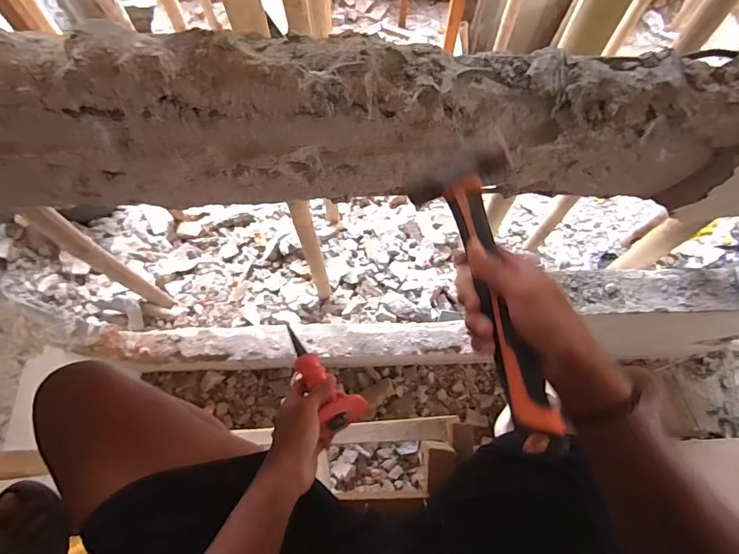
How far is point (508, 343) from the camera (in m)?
0.353
